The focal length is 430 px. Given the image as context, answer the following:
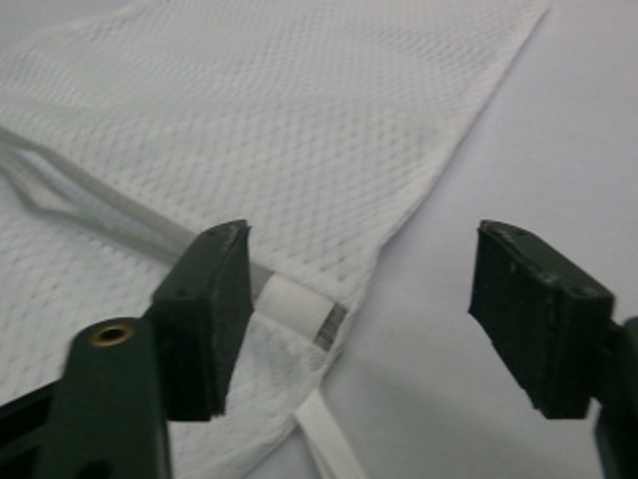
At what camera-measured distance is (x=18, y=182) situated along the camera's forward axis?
210 mm

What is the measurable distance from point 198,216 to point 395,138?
0.317 feet

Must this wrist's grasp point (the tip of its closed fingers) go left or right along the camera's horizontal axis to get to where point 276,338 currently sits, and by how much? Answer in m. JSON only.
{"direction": "left", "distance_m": 0.027}

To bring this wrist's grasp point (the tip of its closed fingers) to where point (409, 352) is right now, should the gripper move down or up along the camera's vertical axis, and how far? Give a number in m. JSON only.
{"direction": "down", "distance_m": 0.030}

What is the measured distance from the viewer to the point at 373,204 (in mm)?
178

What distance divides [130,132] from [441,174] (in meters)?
0.153

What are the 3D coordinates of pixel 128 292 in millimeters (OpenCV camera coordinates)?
(-71, 20, 164)

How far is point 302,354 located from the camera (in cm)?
14.1

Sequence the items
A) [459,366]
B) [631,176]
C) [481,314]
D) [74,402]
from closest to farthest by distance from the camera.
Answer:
[74,402] → [481,314] → [459,366] → [631,176]

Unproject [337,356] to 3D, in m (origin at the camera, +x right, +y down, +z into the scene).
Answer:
(0.006, 0.037, 0.139)

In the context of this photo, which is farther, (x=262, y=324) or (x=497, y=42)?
(x=497, y=42)

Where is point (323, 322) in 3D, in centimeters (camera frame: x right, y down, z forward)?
(0.2, 2.8, 14.5)

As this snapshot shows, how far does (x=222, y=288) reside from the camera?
0.079m

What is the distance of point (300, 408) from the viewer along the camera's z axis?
13.0 cm

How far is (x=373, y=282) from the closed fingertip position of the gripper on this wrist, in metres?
0.045

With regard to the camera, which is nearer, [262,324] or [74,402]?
[74,402]

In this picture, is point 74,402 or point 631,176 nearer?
point 74,402

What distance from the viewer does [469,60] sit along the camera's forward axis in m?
0.239

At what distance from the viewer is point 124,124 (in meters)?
0.225

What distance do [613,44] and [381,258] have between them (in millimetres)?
199

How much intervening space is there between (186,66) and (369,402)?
0.755 feet

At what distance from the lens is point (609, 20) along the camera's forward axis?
9.96 inches

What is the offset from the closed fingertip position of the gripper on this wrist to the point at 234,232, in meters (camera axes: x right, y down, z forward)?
(-0.032, -0.008, -0.015)

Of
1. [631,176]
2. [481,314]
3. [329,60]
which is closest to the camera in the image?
[481,314]

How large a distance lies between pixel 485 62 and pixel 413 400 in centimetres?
19.3

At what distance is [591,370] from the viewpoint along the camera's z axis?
6.9 cm

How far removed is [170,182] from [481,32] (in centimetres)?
20.3
